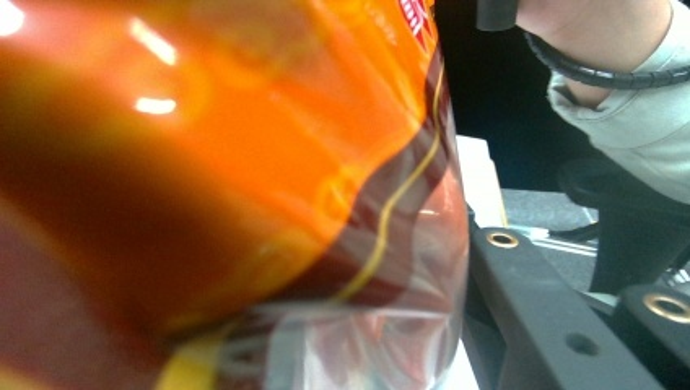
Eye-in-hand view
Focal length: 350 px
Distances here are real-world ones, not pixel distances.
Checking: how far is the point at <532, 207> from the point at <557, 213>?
97mm

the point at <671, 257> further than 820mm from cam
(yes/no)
No

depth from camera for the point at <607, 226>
424mm

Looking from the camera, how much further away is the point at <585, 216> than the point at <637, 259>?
1037mm

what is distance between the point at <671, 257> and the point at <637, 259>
30mm

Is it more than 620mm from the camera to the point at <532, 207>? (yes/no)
Yes

